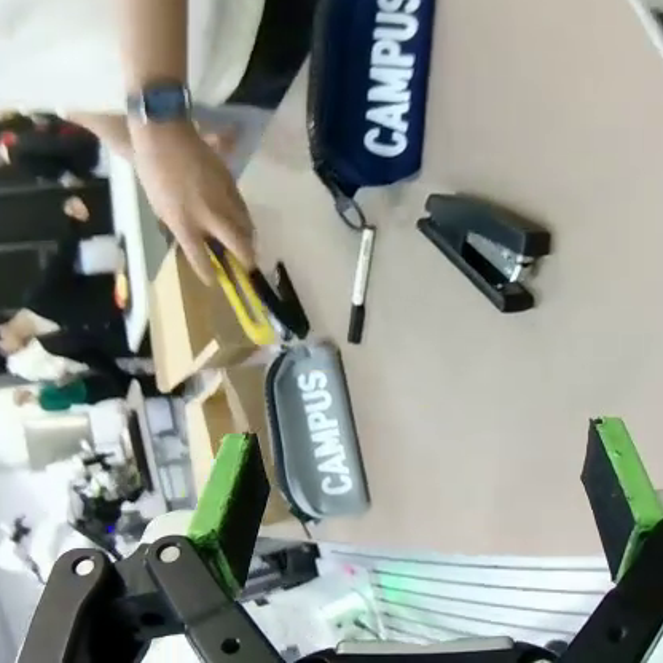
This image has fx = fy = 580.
What is the true 3D distance from the stapler near (496, 247) to the navy pouch near (376, 5), in m? Number only.

0.236

How much is the width of the stapler near (496, 247), in m? Number only.

0.060

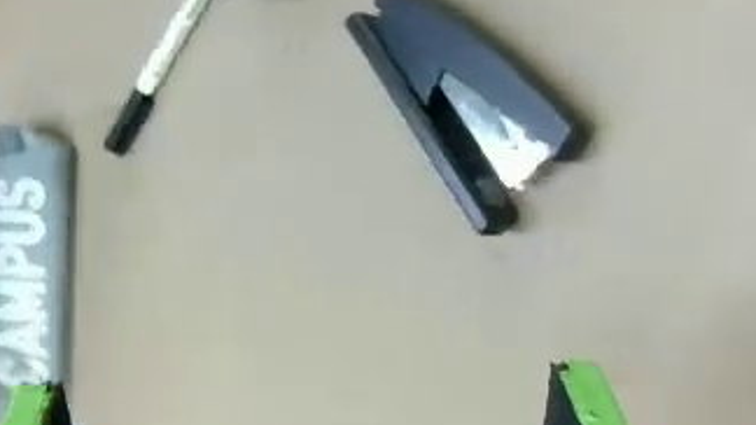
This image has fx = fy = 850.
What is the true 3D distance from the black stapler near (486, 127) to the grey pouch near (1, 213), in m? Number only.

0.350

How much is the width of the black stapler near (486, 127), in m? Number only.

0.053

